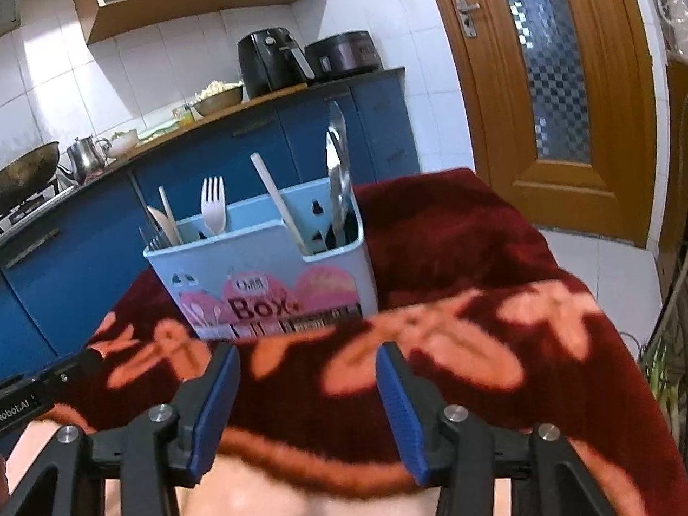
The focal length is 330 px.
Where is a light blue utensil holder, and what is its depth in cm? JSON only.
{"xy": [240, 283], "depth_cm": 26.9}
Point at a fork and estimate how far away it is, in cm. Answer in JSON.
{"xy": [213, 186], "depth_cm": 30.4}
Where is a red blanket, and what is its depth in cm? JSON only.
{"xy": [510, 335], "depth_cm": 19.9}
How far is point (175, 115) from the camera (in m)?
1.129
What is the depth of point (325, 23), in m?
1.369
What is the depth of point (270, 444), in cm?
19.3
